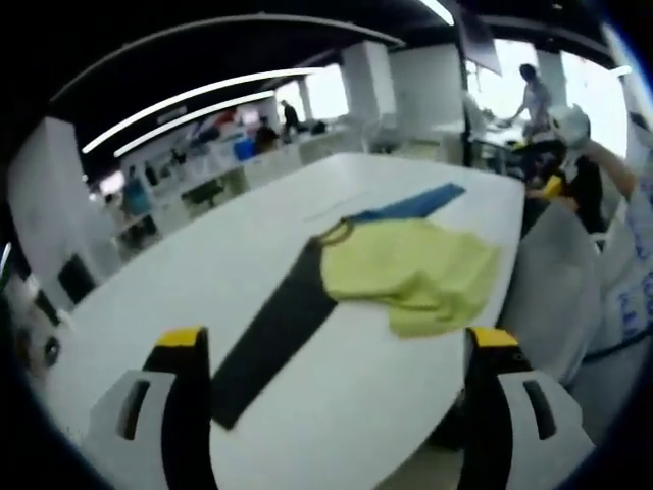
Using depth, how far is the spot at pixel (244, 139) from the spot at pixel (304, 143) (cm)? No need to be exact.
Straight line: 83 cm.
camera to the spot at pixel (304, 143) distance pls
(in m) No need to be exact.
2.73 m.
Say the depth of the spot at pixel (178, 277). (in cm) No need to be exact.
I'd estimate 54 cm.
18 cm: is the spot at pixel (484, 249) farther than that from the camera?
yes
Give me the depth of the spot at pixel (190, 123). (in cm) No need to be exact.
It's roughly 458 cm from the lens.
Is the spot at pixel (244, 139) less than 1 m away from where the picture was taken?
no
